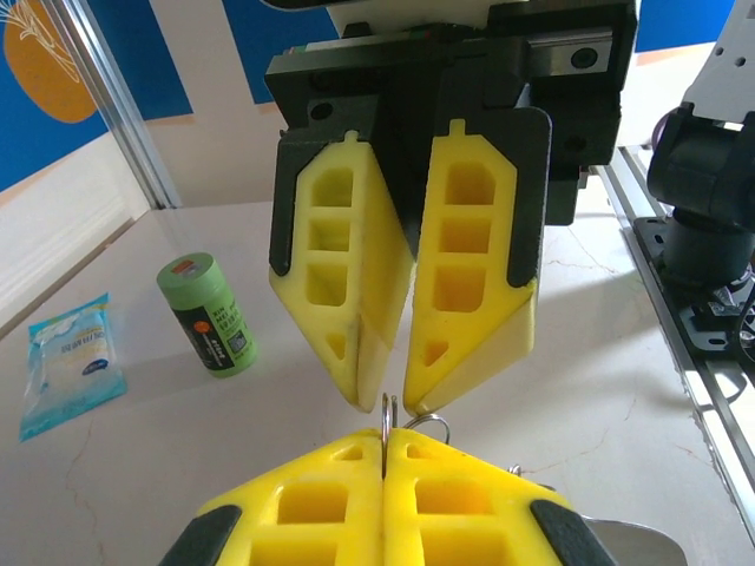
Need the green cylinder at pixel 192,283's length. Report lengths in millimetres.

115

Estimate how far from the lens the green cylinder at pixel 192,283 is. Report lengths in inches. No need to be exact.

14

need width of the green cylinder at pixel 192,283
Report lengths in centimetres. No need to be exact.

5

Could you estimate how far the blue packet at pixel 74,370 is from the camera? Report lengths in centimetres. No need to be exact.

45

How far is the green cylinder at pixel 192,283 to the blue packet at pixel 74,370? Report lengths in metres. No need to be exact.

0.19

